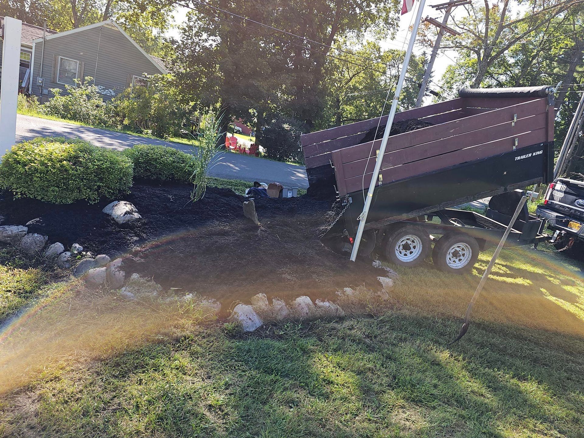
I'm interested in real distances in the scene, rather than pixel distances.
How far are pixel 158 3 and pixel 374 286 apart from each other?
19183 millimetres

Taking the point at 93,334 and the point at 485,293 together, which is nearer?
the point at 93,334

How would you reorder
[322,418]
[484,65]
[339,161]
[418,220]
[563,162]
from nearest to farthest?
[322,418], [339,161], [418,220], [563,162], [484,65]

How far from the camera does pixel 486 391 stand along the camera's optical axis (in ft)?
10.6

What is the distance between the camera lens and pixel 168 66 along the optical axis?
18906 millimetres

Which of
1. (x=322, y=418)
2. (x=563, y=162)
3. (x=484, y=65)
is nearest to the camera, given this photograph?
(x=322, y=418)

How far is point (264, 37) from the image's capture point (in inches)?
701

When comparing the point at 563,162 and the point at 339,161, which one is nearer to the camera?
the point at 339,161

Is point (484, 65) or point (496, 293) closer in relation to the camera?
point (496, 293)

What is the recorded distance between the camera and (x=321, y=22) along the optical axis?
19.5 meters

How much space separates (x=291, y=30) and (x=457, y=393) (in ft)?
63.0

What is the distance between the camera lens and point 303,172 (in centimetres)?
1622

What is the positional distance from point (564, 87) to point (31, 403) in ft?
106

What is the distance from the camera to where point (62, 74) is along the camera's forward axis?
74.3 ft

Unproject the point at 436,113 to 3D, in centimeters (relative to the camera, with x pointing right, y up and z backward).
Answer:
(288, 210, -721)

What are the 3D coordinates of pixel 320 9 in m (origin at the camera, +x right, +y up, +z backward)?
(1.47, 10.95, -18.88)

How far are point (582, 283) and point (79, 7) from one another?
5302 cm

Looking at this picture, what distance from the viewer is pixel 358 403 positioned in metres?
2.83

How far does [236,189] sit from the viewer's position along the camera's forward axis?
9.10 meters

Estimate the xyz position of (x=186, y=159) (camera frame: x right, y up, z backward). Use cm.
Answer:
(-182, 102, -626)

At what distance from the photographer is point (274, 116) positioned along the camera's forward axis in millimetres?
19438

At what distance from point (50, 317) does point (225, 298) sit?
152cm

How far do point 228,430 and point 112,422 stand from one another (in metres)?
0.74
